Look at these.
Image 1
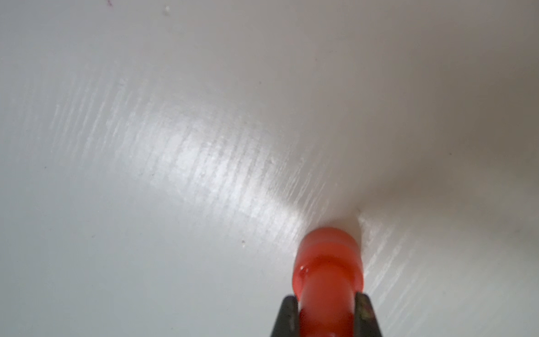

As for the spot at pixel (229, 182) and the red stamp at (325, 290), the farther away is the spot at pixel (229, 182).
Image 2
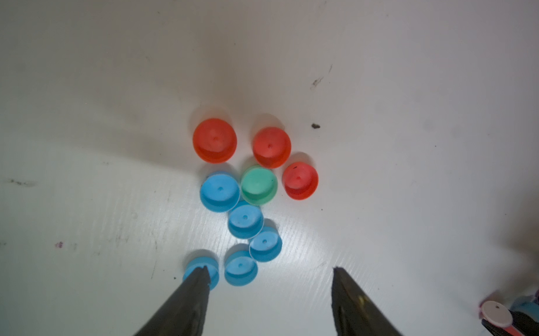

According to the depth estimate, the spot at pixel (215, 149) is 12.6 cm from the camera.
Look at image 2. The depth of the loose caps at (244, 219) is 14.6 cm.
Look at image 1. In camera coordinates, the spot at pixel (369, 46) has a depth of 9.1 cm.
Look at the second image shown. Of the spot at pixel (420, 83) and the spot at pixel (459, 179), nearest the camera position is the spot at pixel (420, 83).
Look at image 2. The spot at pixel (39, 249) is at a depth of 12.2 cm.
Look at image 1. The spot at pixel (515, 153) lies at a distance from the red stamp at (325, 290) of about 8.0 cm.
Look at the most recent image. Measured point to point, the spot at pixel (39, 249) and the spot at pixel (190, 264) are 9.0 cm apart.
